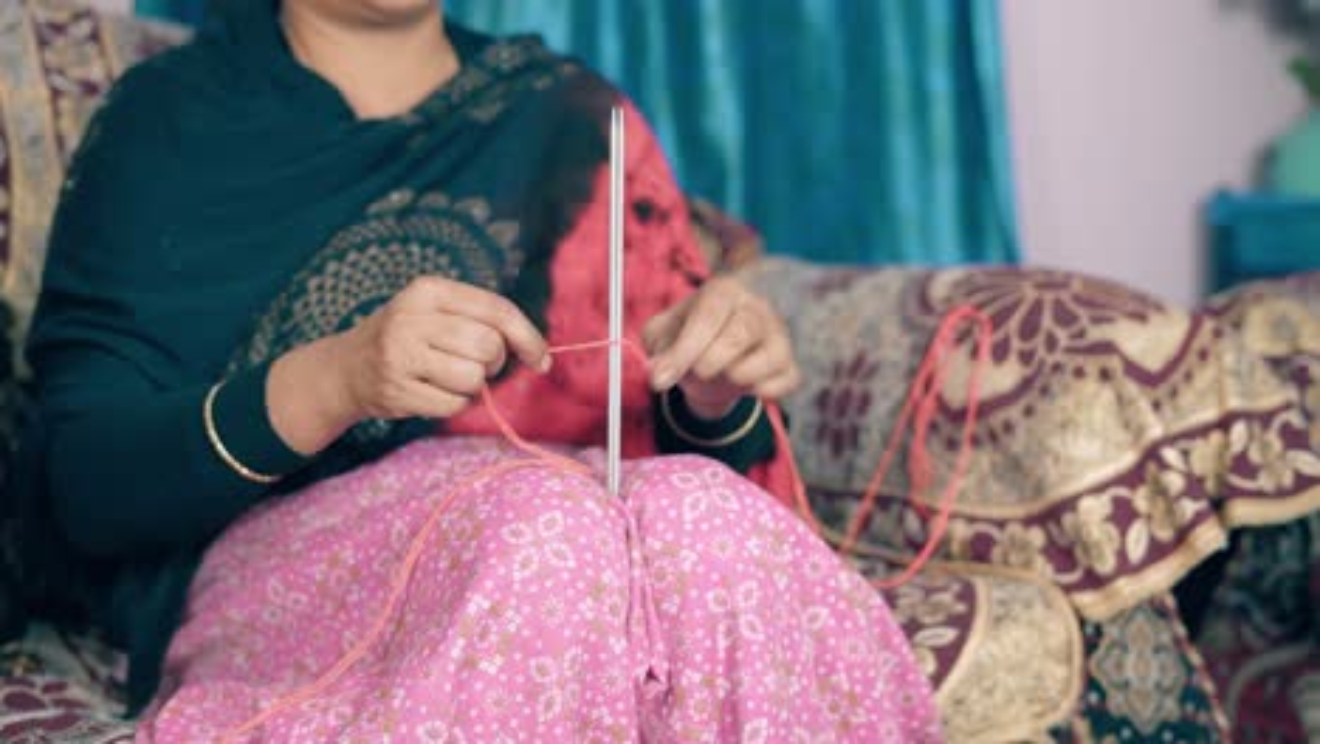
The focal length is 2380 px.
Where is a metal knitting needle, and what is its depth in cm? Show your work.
Pixel: (616, 300)
Edge pixels: (613, 494), (616, 108)
Apparent size = sqrt((616 - 613)**2 + (494 - 108)**2) = 386 px
True size ~ 24.3 cm
Depth = focal length * true size / apparent size = 2380 * 24.3 / 386 = 149.8 cm
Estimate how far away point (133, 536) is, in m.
1.765
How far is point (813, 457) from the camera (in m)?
2.159
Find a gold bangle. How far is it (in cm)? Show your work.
Pixel: (221, 443)
Edge pixels: (204, 401), (260, 483)
Apparent size = sqrt((260 - 204)**2 + (483 - 401)**2) = 99 px
True size ~ 7.0 cm
Depth = focal length * true size / apparent size = 2380 * 7.0 / 99 = 168.3 cm
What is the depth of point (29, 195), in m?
2.038
